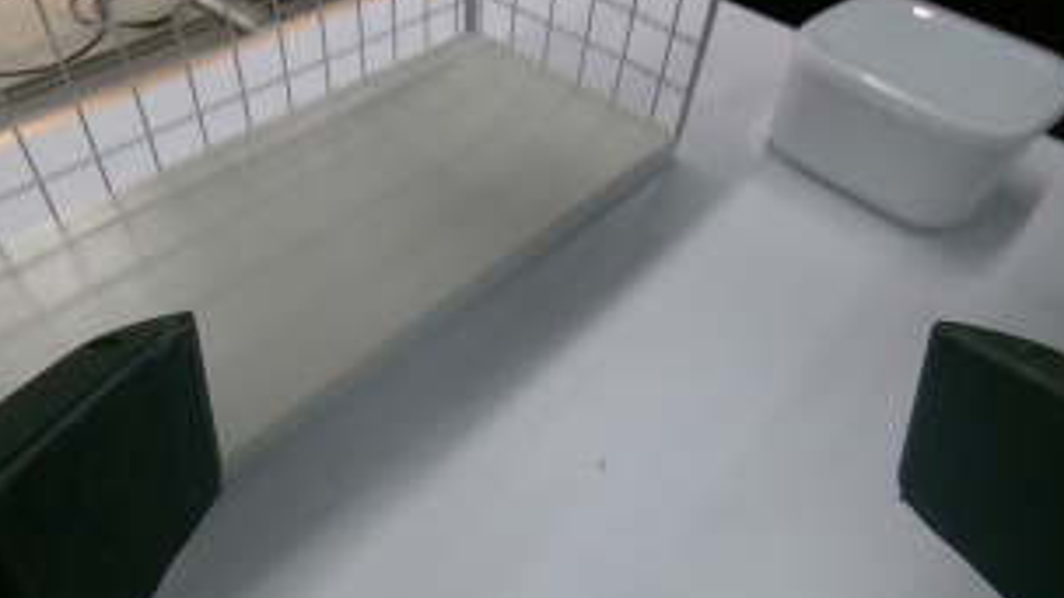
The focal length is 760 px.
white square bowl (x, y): x=925, y=106
